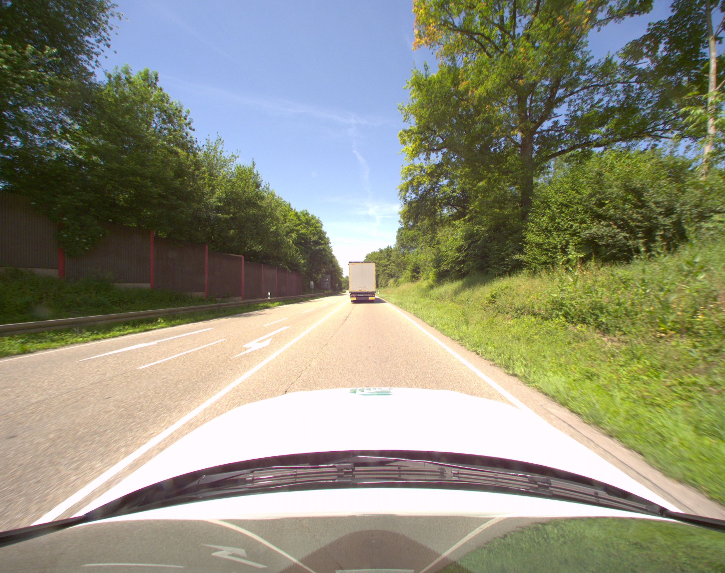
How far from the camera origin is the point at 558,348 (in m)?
5.79

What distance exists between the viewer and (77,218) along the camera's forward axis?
12.5 m

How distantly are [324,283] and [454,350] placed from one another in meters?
62.4

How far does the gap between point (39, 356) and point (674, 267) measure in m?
14.9

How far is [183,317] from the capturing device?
14.8 meters

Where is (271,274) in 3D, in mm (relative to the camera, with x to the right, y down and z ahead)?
(-10710, -1122, 30166)

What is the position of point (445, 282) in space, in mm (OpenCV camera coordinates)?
(6719, -227, 23521)

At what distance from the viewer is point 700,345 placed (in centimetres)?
381

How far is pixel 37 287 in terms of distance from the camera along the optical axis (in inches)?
410

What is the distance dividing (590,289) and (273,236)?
98.8 feet

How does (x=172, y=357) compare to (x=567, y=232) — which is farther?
(x=567, y=232)

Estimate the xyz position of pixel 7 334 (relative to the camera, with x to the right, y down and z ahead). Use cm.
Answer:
(-960, 131, 723)

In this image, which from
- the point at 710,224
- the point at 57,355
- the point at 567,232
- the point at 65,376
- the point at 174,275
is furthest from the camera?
the point at 174,275

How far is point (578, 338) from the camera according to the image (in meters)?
5.93

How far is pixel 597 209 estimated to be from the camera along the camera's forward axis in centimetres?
802

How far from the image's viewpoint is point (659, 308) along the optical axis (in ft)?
15.7

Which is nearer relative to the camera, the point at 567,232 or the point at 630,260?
the point at 630,260

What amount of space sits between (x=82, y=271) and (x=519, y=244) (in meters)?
20.8

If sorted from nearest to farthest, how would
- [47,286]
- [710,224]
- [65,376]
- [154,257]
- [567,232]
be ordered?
[65,376], [710,224], [567,232], [47,286], [154,257]

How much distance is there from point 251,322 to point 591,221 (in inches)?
556

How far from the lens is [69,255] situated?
12.4 metres

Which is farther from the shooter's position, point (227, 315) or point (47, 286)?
point (227, 315)

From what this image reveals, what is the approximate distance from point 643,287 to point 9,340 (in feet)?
53.2
